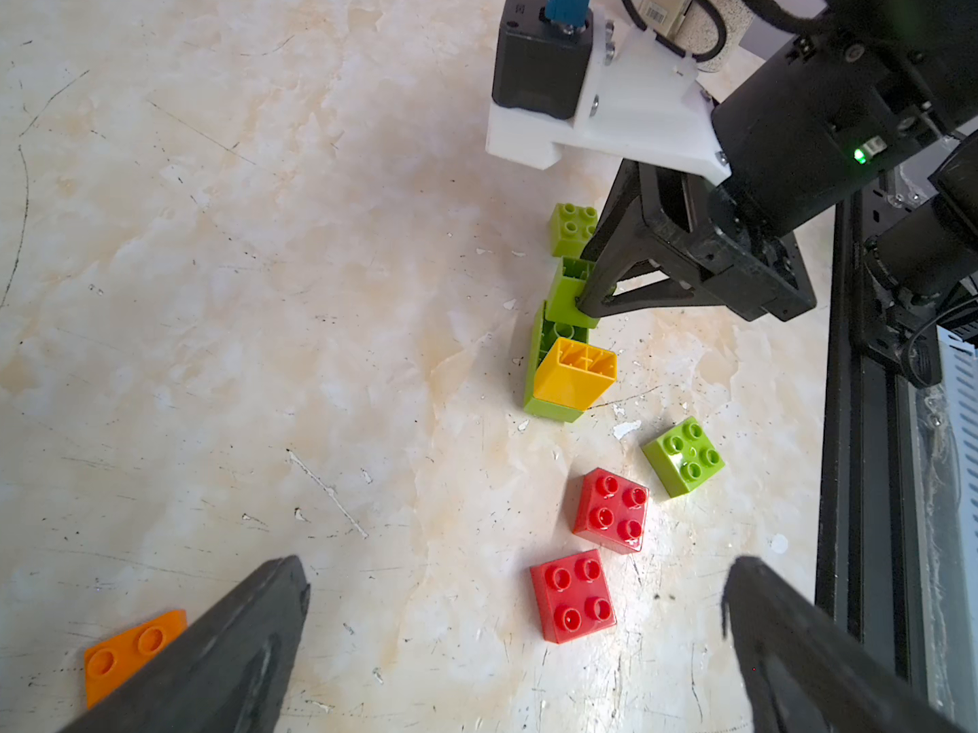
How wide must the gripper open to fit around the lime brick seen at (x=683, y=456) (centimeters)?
3.7cm
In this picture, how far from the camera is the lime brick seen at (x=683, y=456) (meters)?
0.264m
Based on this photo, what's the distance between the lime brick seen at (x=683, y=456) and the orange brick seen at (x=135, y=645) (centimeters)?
26.7cm
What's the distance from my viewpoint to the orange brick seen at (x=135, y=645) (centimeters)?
18.0cm
